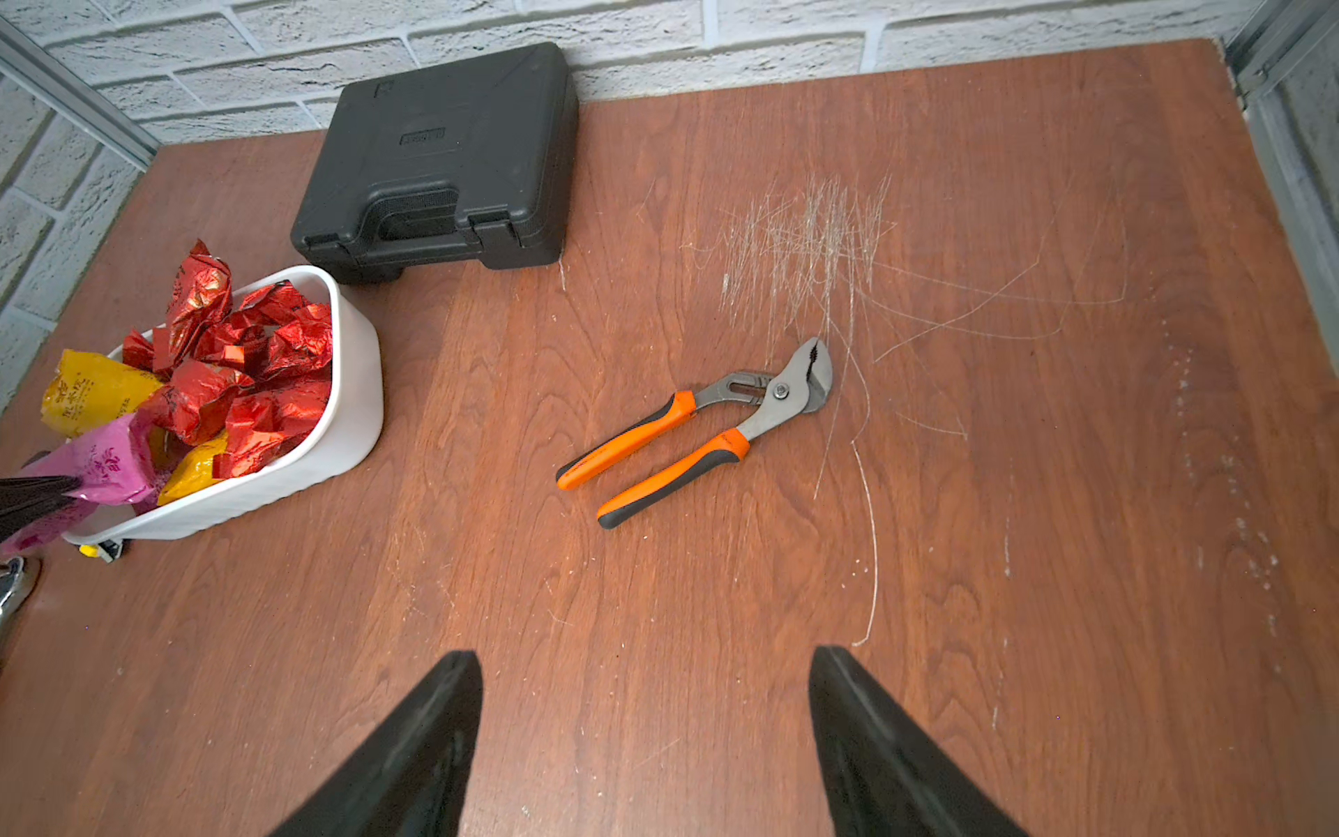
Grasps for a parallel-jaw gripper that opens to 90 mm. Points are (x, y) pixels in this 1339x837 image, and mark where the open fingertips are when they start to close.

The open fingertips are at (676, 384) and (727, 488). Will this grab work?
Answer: Yes

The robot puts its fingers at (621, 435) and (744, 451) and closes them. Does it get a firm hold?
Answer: No

